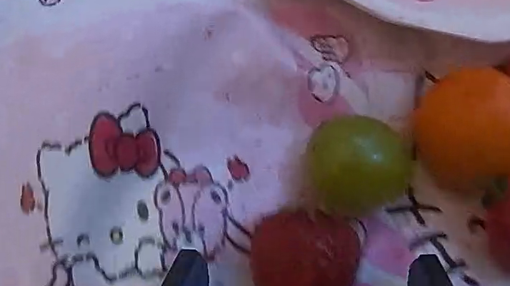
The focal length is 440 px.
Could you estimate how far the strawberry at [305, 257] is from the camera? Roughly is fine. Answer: About 4 inches from the camera.
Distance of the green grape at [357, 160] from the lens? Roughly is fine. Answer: Its depth is about 5 inches.
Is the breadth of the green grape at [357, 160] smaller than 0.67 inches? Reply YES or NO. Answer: NO.
